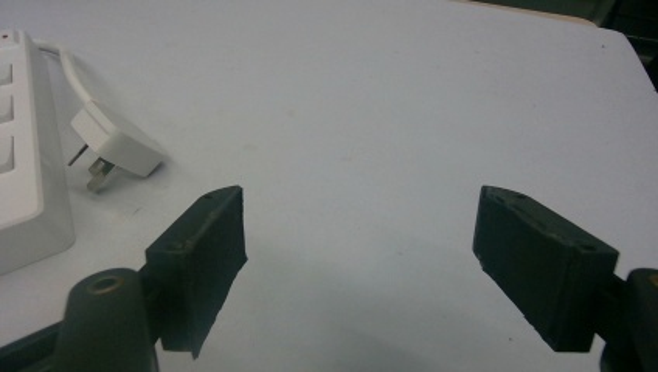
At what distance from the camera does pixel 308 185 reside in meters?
0.184

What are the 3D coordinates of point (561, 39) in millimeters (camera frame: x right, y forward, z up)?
(246, 354, 155)

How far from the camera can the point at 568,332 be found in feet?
0.225

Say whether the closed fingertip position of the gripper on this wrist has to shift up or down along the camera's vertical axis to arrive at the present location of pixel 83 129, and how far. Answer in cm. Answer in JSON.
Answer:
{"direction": "up", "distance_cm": 3.4}

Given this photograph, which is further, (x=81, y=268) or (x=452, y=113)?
(x=452, y=113)

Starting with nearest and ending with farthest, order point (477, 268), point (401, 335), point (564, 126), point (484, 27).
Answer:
point (401, 335) < point (477, 268) < point (564, 126) < point (484, 27)

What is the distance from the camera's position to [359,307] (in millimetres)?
135

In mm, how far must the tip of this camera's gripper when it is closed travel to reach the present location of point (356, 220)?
56

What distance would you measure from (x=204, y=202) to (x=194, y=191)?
102mm

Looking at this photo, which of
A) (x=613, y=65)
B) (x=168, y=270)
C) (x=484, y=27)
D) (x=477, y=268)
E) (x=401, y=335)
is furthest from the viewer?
(x=484, y=27)

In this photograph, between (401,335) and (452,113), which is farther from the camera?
(452,113)

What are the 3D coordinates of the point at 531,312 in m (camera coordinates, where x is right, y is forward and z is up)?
(0.046, 0.077, -0.029)

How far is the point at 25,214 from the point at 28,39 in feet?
0.677

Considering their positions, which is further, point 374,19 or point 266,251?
point 374,19

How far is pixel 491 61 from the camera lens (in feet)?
0.999

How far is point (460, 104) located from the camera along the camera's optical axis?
24.7 centimetres

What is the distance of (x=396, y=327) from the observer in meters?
0.130

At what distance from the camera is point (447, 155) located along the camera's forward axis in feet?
0.672

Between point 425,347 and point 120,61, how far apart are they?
12.42 inches

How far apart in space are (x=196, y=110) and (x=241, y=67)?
0.070 meters

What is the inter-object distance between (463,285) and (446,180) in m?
0.065

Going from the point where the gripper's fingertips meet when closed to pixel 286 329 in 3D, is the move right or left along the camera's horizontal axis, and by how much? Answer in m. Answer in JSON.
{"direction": "left", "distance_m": 0.025}

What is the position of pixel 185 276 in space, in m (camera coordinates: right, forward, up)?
(-0.027, 0.063, -0.017)

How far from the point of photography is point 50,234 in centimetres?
14.2

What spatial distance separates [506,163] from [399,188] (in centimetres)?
7.2

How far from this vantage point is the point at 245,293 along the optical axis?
138mm

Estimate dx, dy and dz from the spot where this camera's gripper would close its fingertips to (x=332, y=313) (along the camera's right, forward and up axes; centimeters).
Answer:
(-0.7, 2.1, -4.4)
